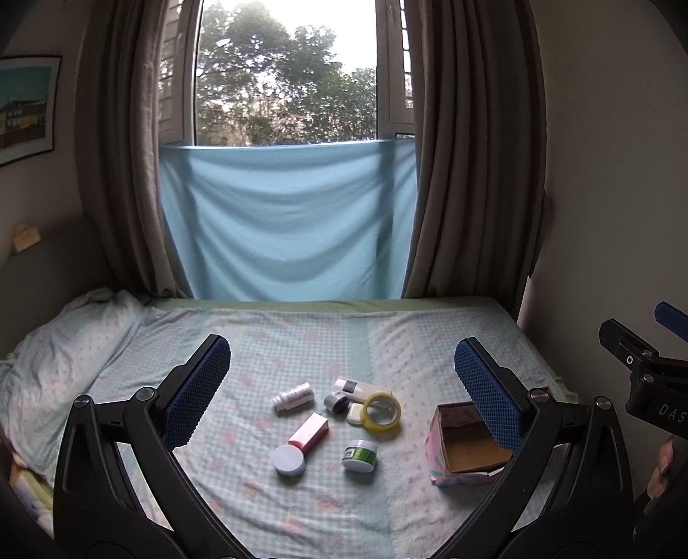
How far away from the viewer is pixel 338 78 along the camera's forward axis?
911 mm

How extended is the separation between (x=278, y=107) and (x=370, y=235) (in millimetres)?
710

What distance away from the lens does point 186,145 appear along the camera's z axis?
38.50 inches

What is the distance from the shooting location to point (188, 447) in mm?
475

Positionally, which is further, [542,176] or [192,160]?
[192,160]

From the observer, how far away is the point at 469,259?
1037 millimetres

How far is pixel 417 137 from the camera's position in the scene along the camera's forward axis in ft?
2.891

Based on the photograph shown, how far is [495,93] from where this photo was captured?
0.704 m

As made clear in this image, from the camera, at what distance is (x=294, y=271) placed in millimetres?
1251

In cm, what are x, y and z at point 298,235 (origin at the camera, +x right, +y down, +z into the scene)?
(-20.4, -19.4, 117.8)

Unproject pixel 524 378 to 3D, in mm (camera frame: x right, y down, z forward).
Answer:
(545, 312, 641)

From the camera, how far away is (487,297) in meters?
1.087

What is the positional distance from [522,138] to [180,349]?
4.859ft

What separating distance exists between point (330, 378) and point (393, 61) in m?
1.225

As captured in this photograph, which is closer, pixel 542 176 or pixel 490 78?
pixel 490 78

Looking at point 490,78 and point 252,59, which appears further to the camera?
point 252,59

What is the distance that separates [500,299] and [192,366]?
1261 mm

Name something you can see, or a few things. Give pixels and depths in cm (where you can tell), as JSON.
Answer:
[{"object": "bed", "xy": [300, 339], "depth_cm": 86.6}, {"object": "blue cloth", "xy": [283, 222], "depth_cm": 114.8}, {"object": "yellow tape roll", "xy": [382, 412], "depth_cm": 62.2}, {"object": "pillow", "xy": [61, 348]}, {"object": "round white lid", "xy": [289, 459], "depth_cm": 46.6}, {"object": "small grey cap", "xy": [336, 403], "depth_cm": 60.9}]
